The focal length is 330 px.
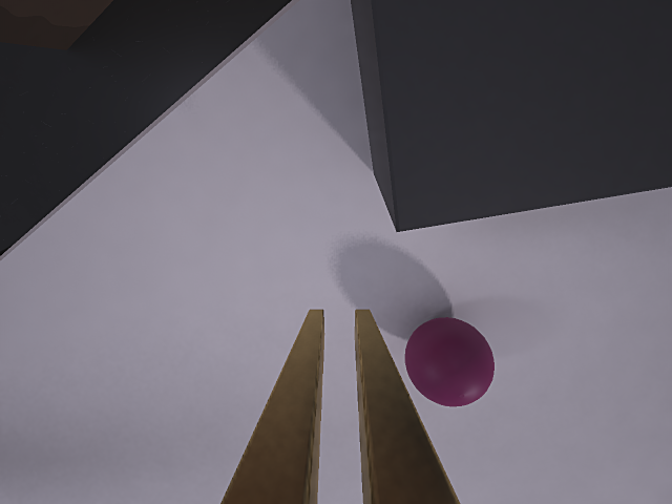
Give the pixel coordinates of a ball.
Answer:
(449, 361)

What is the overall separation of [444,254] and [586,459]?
8.33 inches

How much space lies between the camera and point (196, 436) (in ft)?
0.754

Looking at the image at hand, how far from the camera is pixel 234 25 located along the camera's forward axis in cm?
67.5

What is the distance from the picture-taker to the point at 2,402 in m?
0.215

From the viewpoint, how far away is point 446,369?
0.482ft

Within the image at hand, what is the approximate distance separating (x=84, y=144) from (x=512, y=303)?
3.173 feet

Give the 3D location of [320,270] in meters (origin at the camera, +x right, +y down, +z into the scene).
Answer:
(-0.008, 0.009, 0.168)

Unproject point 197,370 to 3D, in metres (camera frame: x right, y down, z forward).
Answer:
(-0.084, 0.072, 0.201)

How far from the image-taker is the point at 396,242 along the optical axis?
160mm

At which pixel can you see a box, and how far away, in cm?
(513, 103), 7.2 cm

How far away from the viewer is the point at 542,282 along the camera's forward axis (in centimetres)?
17.1

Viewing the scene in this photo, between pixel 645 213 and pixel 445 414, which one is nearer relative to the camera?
pixel 645 213

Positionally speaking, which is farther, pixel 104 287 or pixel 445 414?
pixel 445 414

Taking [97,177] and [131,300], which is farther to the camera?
[131,300]

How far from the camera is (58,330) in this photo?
0.187 m

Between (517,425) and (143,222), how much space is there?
26.1 centimetres

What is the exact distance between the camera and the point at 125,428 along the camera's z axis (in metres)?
0.227

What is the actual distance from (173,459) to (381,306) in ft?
0.659
